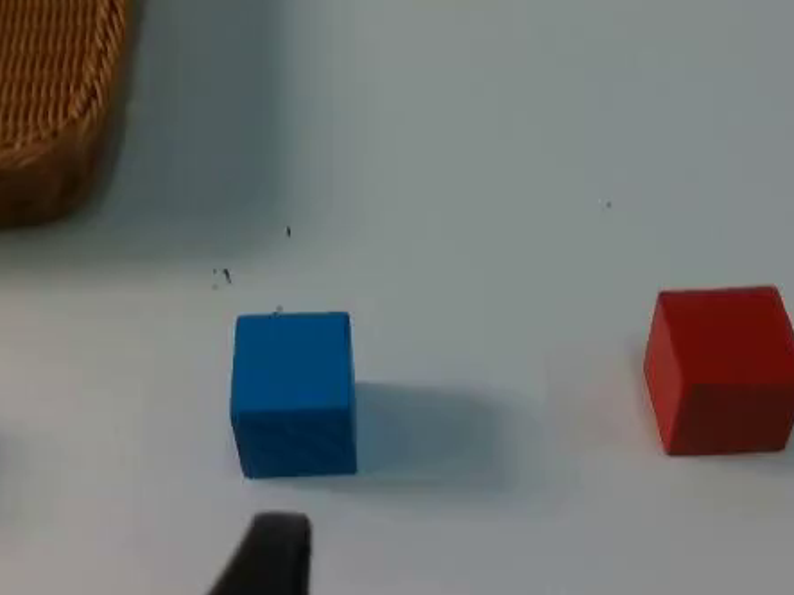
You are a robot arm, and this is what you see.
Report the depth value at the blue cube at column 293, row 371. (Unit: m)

0.441 m.

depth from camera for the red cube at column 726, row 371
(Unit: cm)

42.7 cm.

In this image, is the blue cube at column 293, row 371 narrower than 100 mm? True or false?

True.

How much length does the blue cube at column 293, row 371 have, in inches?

2.7 in.

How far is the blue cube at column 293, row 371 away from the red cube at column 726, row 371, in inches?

6.7 in.

